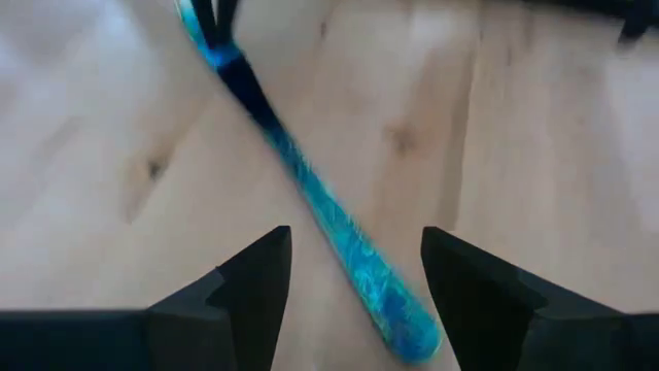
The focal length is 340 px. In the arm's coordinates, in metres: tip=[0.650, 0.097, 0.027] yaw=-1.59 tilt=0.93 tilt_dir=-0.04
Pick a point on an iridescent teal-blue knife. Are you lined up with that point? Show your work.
Iridescent teal-blue knife: pixel (340, 232)
Where the gripper would land if lowered vertically: (351, 272)
Error right in the image: about -0.004 m
Error up in the image: about 0.018 m
Image right, in the arm's axes = (cos(yaw), sin(yaw)) = (cos(-1.59), sin(-1.59)) = (-0.019, -1.000)
Image up, in the arm's axes = (-sin(yaw), cos(yaw)) = (1.000, -0.019)
Move = error right * image right + error up * image up = -0.004 * (-0.019, -1.000) + 0.018 * (1.000, -0.019) = (0.018, 0.004) m
Goal = tip + move = (0.650, 0.097) + (0.018, 0.004) = (0.668, 0.101) m
Length of the move = sqrt(0.018^2 + 0.004^2) = 0.018 m
Lined up (within 0.02 m)? 0.018 < 0.02, so yes
